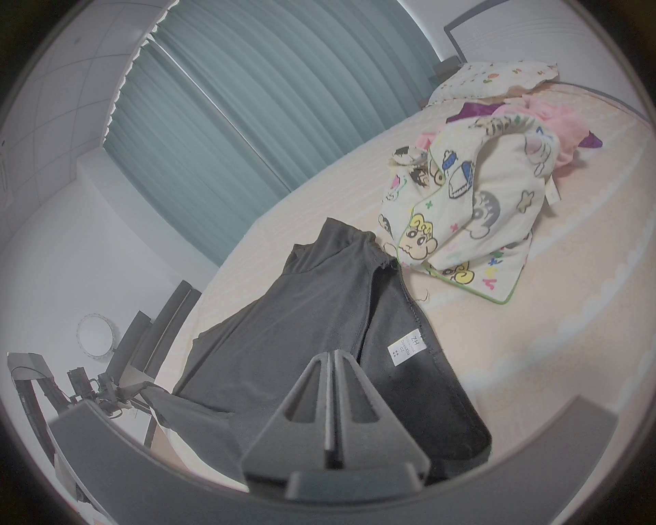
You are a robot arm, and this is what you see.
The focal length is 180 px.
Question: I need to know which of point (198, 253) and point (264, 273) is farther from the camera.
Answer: Farther: point (198, 253)

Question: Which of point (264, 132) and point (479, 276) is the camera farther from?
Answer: Point (264, 132) is deeper.

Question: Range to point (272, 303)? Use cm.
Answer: It's roughly 30.9 centimetres from the lens.

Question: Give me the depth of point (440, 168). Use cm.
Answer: Close to 13.3 centimetres.

